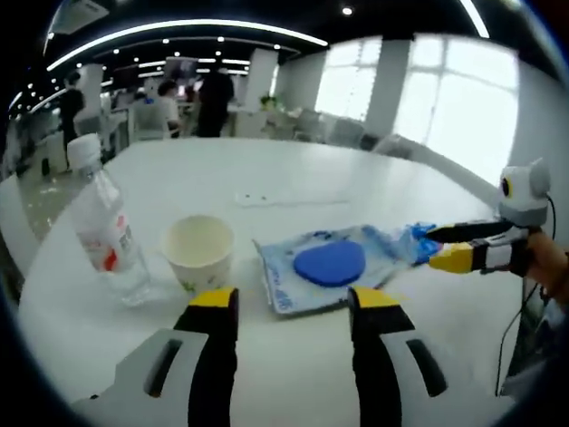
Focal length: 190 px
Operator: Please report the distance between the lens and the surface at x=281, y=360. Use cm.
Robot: Approx. 14.4 cm.
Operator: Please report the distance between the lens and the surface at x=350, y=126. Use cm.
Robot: Approx. 213.3 cm.
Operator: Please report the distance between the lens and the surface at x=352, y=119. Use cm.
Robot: Approx. 300.1 cm.
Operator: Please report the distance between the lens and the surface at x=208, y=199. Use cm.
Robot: Approx. 35.9 cm.
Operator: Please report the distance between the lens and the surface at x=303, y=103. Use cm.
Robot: Approx. 439.2 cm.
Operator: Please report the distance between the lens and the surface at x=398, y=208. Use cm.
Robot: Approx. 47.3 cm.
